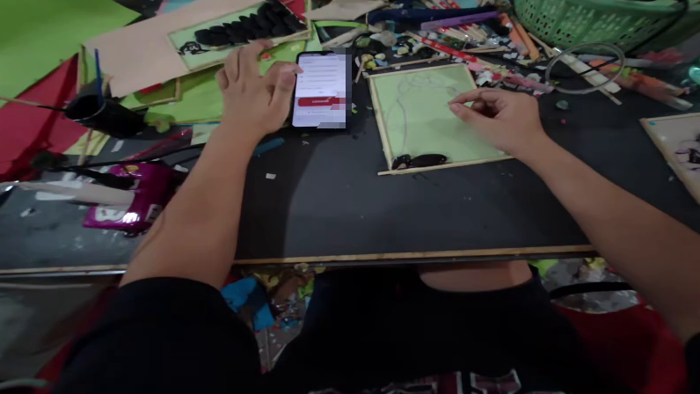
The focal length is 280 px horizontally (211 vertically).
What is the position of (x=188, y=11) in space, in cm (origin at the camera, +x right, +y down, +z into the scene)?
(-27.5, -42.5, 49.1)

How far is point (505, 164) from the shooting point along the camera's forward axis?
31.1cm

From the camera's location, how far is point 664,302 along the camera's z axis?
0.209m

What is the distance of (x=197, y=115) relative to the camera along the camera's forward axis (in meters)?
0.416

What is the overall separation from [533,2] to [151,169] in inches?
22.22

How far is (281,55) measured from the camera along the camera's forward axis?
42.0 cm

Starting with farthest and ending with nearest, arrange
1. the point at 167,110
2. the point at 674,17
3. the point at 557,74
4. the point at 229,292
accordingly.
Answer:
1. the point at 229,292
2. the point at 167,110
3. the point at 557,74
4. the point at 674,17

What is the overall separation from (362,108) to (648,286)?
0.394 m

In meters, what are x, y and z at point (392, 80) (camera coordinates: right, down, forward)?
(0.062, -0.224, 0.380)

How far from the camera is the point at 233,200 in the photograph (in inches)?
12.85

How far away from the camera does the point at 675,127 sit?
282 millimetres

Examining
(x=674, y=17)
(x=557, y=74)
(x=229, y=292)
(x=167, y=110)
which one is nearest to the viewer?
(x=674, y=17)

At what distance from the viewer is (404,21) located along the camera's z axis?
1.264 ft

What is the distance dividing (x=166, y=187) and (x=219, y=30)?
13.39 inches

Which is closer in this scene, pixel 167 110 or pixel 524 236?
pixel 524 236

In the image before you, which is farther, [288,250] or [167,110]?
[167,110]

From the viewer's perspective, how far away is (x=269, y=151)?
0.380m

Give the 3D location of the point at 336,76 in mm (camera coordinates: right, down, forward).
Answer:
(-17, -218, 369)

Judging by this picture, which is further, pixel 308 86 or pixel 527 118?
pixel 308 86

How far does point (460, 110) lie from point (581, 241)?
0.758ft

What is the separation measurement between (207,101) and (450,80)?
351 millimetres

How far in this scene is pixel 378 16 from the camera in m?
0.401

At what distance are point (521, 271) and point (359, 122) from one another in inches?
13.74
